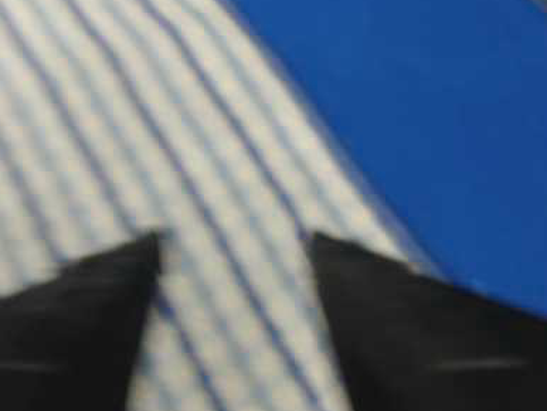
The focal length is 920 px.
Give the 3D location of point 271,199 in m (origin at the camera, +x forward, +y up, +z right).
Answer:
(0.338, 0.002, -0.001)

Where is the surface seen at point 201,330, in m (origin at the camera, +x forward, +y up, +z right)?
(0.313, -0.043, -0.024)

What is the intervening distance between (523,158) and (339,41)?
8.7 centimetres

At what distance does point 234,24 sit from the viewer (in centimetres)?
37.9

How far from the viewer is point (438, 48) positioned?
1.225ft

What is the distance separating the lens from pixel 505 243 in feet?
1.081

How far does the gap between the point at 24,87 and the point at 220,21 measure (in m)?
0.084

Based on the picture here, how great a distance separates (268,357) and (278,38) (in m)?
0.137

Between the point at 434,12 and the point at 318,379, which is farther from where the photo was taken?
the point at 434,12

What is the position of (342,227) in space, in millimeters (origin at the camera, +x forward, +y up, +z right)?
(332, -8, 25)

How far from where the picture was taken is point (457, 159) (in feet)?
1.139

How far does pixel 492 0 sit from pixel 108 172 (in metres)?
0.174

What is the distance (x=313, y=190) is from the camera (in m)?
0.340

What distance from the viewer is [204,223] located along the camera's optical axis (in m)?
0.333

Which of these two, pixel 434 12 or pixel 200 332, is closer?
pixel 200 332

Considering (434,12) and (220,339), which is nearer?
(220,339)

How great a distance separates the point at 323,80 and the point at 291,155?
0.038 meters

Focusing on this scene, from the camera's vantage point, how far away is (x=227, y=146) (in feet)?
1.146

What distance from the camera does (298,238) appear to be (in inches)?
12.99

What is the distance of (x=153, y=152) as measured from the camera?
34.8 centimetres

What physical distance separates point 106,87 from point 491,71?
0.152m
